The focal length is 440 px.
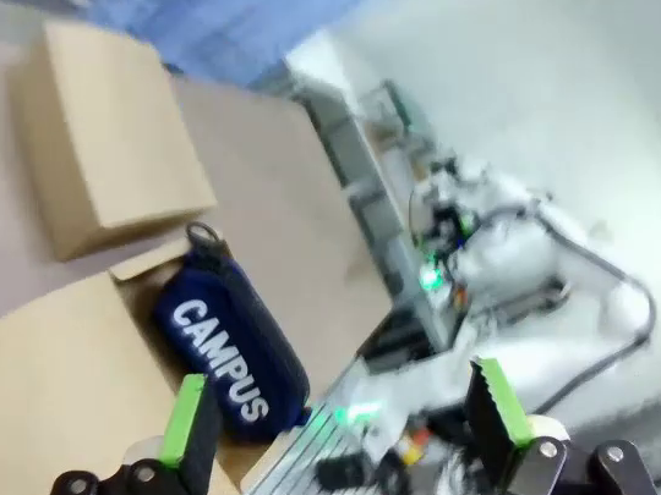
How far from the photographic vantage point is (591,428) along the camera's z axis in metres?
3.07

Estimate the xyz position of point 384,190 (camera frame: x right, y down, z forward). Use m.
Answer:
(0.254, -0.269, 2.054)

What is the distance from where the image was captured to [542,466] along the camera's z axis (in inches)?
3.15

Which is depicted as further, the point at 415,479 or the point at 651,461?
the point at 651,461

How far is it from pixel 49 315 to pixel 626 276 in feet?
3.19

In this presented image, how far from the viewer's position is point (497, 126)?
9.860 ft

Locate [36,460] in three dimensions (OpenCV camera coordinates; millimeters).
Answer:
(-195, 140, 224)

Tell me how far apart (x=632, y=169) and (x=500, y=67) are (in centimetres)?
120.3

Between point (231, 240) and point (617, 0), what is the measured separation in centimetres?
299.2

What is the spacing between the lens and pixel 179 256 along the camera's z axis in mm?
432

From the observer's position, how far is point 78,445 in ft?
0.84

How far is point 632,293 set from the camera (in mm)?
763

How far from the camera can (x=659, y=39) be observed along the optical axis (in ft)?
6.49

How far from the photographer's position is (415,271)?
2.03 m

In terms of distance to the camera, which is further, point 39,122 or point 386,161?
point 386,161

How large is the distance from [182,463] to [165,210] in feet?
1.22

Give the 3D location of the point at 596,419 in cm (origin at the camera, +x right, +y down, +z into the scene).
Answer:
(224.1, 141.6, 305.5)

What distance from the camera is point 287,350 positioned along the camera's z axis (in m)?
0.46

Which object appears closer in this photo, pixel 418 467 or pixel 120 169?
pixel 120 169

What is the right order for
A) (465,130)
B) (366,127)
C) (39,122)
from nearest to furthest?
(39,122) → (366,127) → (465,130)

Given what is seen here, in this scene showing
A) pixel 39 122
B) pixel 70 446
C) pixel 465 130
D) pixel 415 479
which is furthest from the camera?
pixel 465 130

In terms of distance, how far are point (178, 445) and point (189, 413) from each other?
12 mm

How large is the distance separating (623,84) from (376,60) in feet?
6.29
